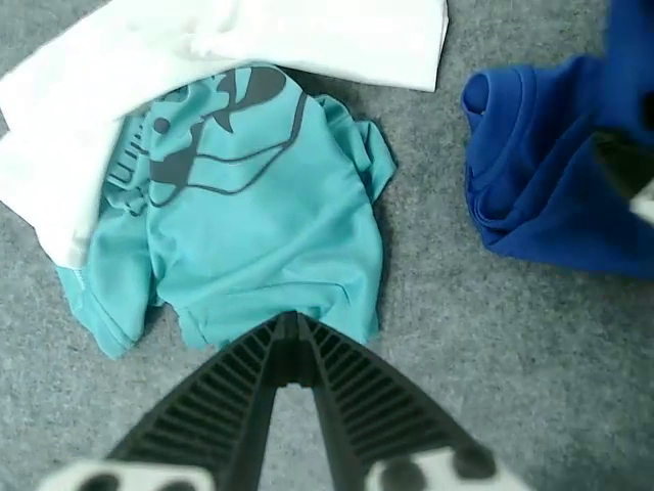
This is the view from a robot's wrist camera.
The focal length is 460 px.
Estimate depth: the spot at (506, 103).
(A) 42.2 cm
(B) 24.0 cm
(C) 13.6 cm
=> (B) 24.0 cm
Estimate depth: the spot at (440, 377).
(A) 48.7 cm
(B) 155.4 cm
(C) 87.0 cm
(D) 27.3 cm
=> (D) 27.3 cm
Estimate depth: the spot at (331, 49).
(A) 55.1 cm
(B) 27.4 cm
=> (B) 27.4 cm
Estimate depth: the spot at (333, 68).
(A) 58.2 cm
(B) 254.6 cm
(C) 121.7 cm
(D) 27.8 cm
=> (D) 27.8 cm
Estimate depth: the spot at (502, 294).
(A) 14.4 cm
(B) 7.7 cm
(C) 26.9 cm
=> (C) 26.9 cm
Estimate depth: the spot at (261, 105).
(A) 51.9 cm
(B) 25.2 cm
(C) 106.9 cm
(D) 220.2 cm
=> (B) 25.2 cm
